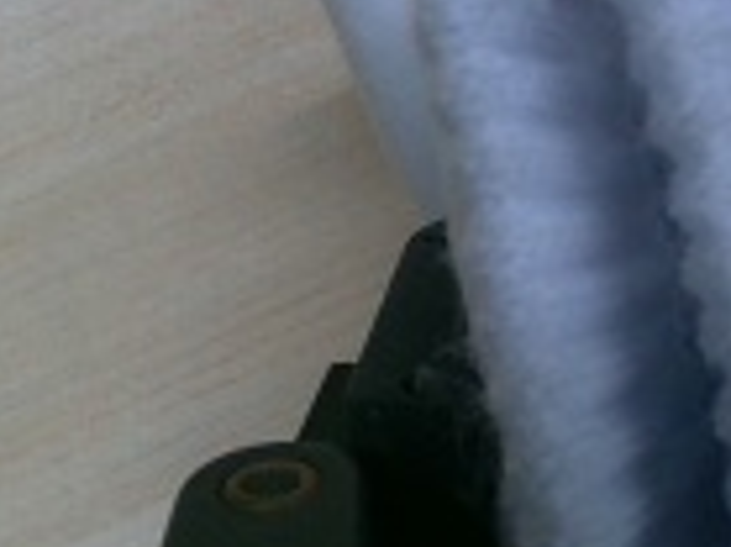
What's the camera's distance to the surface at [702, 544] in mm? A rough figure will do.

72 mm

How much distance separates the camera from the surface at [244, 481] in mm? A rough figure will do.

80 mm

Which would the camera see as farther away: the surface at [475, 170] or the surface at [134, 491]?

the surface at [134, 491]

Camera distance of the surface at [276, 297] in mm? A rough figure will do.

134 mm

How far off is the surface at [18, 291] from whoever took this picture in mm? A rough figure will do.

135 mm

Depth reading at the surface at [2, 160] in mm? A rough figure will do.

133 mm

